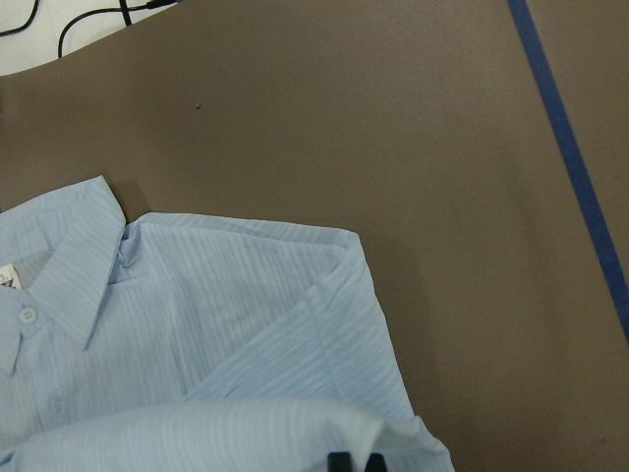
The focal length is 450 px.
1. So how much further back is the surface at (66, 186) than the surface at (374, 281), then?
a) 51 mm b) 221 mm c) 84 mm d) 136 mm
a
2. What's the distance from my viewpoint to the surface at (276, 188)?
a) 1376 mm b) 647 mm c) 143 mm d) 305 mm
d
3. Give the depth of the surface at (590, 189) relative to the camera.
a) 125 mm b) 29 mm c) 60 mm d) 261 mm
d
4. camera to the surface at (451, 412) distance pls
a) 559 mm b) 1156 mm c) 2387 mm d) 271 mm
d
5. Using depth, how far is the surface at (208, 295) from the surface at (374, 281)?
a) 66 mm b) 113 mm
b
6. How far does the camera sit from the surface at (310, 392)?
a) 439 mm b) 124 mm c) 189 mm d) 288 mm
d
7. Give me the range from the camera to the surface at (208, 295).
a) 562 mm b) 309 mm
b
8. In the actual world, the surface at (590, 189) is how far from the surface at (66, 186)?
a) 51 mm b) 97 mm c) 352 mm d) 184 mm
c
